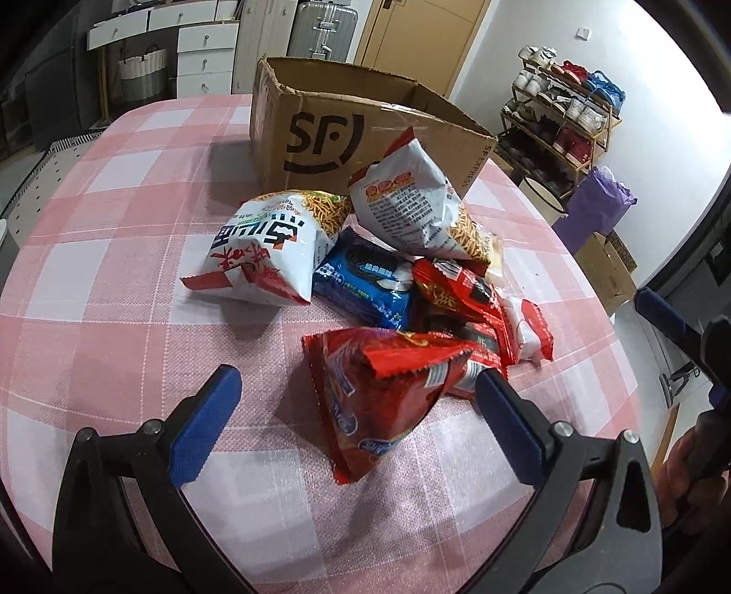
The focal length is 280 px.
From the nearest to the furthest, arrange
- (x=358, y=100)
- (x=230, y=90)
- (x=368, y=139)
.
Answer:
(x=358, y=100) < (x=368, y=139) < (x=230, y=90)

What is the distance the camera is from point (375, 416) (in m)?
0.096

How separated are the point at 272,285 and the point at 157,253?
116mm

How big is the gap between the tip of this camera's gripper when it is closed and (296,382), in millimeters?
41

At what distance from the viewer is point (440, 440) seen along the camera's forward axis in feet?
0.472

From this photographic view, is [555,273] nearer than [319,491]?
No

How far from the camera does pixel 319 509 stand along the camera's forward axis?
0.354 ft

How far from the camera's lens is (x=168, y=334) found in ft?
0.460

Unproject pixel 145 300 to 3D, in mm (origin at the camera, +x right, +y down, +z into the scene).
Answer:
(-137, 8, 147)

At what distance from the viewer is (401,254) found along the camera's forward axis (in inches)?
7.31

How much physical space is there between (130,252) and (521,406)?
250 millimetres

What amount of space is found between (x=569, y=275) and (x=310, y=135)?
13.85 inches

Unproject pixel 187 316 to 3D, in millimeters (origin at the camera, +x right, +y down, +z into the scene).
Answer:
(-104, 17, 151)

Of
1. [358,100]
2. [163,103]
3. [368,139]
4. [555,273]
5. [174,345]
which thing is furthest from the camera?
[163,103]

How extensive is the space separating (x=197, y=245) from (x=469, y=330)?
0.198 metres

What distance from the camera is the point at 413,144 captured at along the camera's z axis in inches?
5.23

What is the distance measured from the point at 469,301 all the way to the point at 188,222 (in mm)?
214

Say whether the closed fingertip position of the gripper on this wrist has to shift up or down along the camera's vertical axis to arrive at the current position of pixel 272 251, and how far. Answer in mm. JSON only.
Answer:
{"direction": "up", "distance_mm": 52}

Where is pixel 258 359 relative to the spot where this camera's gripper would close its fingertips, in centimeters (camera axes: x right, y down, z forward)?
(-5.5, 0.5, 1.9)

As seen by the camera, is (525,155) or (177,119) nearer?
(177,119)

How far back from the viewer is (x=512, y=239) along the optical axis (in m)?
0.299

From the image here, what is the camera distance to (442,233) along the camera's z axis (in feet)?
0.530

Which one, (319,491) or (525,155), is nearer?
(319,491)

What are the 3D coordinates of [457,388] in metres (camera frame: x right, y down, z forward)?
(0.061, 0.061, 0.155)

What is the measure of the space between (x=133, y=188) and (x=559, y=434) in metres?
0.342

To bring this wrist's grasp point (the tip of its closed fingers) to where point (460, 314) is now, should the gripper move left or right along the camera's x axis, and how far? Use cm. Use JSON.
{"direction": "right", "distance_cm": 6.4}

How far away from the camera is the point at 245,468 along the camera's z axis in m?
0.111
